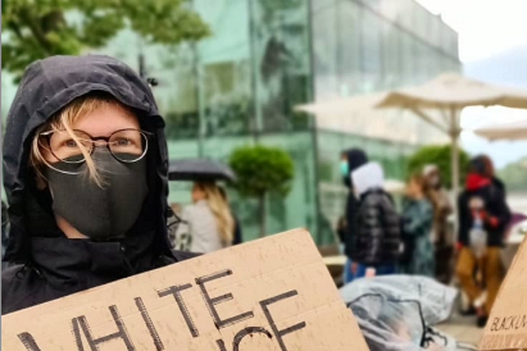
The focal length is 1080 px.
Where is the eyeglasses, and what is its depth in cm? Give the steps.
Pixel: (87, 142)
Endpoints: (42, 145), (149, 144)
Span in pixels = √((149 − 42)² + (145 − 144)²) = 107 px
Real span ≈ 13.8 cm
Distance = focal length × real span / span in pixels = 1080 × 13.8 / 107 = 139.3 cm
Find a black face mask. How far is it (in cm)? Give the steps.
Pixel: (99, 199)
Endpoints: (50, 191), (145, 196)
Span in pixels = √((145 − 50)² + (196 − 191)²) = 95 px
Real span ≈ 12.4 cm
Distance = focal length × real span / span in pixels = 1080 × 12.4 / 95 = 141.0 cm
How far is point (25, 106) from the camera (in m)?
1.399
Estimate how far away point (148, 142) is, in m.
1.448
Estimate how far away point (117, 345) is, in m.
1.304
